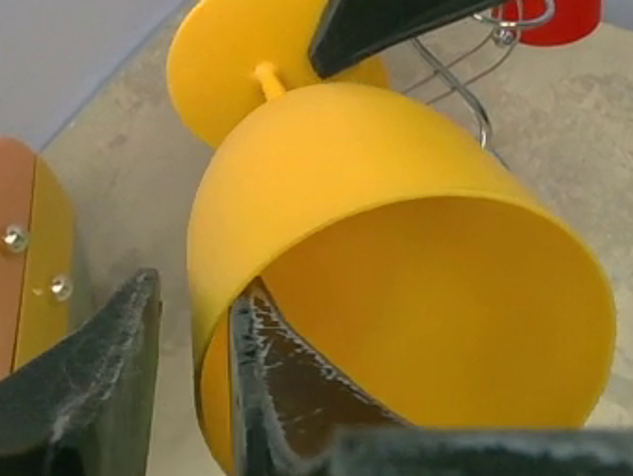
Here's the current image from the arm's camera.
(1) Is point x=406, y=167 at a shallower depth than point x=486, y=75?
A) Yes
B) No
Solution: A)
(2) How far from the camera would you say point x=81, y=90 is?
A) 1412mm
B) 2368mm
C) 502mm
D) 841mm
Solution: D)
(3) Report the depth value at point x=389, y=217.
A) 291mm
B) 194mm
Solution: B)
